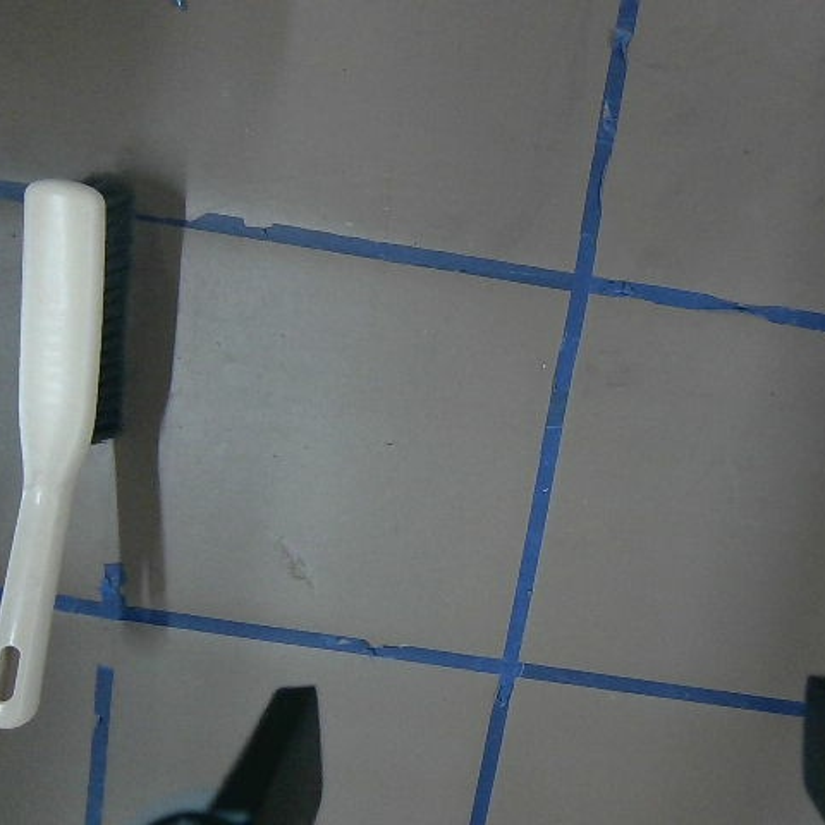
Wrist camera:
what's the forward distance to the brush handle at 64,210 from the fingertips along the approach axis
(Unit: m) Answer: ~0.247 metres
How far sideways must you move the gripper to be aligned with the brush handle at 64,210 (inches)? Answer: 8.9 inches to the left
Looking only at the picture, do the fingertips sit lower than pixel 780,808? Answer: no
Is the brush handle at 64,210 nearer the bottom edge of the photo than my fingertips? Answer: no
